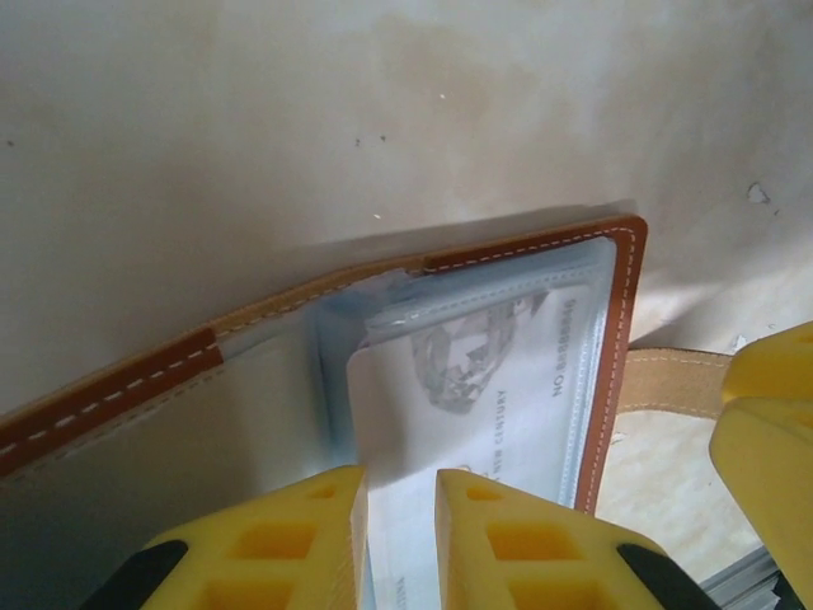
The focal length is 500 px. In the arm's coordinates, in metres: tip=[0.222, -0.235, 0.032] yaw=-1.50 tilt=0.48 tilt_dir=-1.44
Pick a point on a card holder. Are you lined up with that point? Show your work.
Card holder: pixel (216, 418)
Where the gripper would land: (391, 476)
Error right in the picture ≈ -0.029 m
Error up in the picture ≈ 0.018 m
Picture right, in the arm's axes = (cos(yaw), sin(yaw)) = (cos(-1.50), sin(-1.50)) = (0.071, -0.997)
Picture up, in the arm's axes = (-sin(yaw), cos(yaw)) = (0.997, 0.071)
Move = error right × picture right + error up × picture up = -0.029 × (0.071, -0.997) + 0.018 × (0.997, 0.071) = (0.016, 0.030) m
Goal = tip + move = (0.222, -0.235) + (0.016, 0.030) = (0.238, -0.205) m
Length of the move = √(0.016² + 0.030²) = 0.034 m
Lined up (within 0.02 m)? 0.034 ≥ 0.02, so no
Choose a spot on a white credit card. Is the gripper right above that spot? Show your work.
White credit card: pixel (473, 393)
Where the gripper would land: (391, 476)
Error right in the picture ≈ 0.019 m
Error up in the picture ≈ 0.014 m
Picture right, in the arm's axes = (cos(yaw), sin(yaw)) = (cos(-1.50), sin(-1.50)) = (0.071, -0.997)
Picture up, in the arm's axes = (-sin(yaw), cos(yaw)) = (0.997, 0.071)
Move = error right × picture right + error up × picture up = 0.019 × (0.071, -0.997) + 0.014 × (0.997, 0.071) = (0.015, -0.018) m
Goal = tip + move = (0.222, -0.235) + (0.015, -0.018) = (0.237, -0.253) m
Length of the move = √(0.015² + (-0.018)²) = 0.023 m
Lined up (within 0.02 m)? 0.023 ≥ 0.02, so no
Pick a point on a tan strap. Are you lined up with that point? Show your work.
Tan strap: pixel (670, 380)
Where the gripper would land: (391, 476)
Error right in the picture ≈ 0.096 m
Error up in the picture ≈ -0.010 m (measured in the arm's xy plane; from this camera angle, the point appears above the landing spot)
Picture right, in the arm's axes = (cos(yaw), sin(yaw)) = (cos(-1.50), sin(-1.50)) = (0.071, -0.997)
Picture up, in the arm's axes = (-sin(yaw), cos(yaw)) = (0.997, 0.071)
Move = error right × picture right + error up × picture up = 0.096 × (0.071, -0.997) + (-0.010) × (0.997, 0.071) = (-0.003, -0.096) m
Goal = tip + move = (0.222, -0.235) + (-0.003, -0.096) = (0.219, -0.331) m
Length of the move = √((-0.003)² + (-0.096)²) = 0.096 m
Lined up (within 0.02 m)? 0.096 ≥ 0.02, so no
